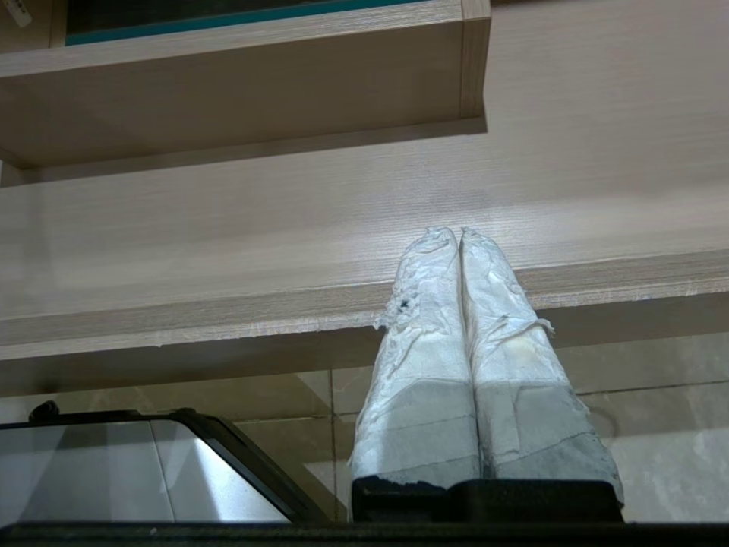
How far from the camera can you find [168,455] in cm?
40.5

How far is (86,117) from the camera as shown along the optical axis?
0.413 metres

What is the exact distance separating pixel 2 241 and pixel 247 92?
257 millimetres

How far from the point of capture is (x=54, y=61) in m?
0.367

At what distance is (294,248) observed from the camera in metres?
0.421

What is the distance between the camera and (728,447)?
552mm

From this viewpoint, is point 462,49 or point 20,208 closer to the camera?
point 462,49

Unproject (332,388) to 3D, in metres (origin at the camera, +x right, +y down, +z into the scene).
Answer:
(-0.040, 0.149, 0.642)

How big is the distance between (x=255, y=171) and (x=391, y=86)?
14.1 centimetres

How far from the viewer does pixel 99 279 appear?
436mm

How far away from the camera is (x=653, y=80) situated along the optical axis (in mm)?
406

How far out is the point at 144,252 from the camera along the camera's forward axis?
1.433ft

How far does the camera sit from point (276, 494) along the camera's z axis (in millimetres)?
405

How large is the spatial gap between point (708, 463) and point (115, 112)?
725 mm

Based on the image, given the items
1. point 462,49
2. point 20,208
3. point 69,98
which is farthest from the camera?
point 20,208

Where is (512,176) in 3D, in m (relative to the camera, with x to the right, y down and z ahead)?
(0.127, -0.083, 0.408)

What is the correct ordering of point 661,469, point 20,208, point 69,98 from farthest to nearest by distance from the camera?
point 661,469 → point 20,208 → point 69,98

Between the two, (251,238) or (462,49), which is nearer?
(462,49)

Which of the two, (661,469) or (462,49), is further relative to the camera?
(661,469)

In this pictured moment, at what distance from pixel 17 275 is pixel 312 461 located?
0.374 metres

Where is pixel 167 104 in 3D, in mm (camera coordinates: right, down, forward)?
(-152, -132, 400)

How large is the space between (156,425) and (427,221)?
0.925 feet

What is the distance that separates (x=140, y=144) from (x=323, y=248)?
18.5cm
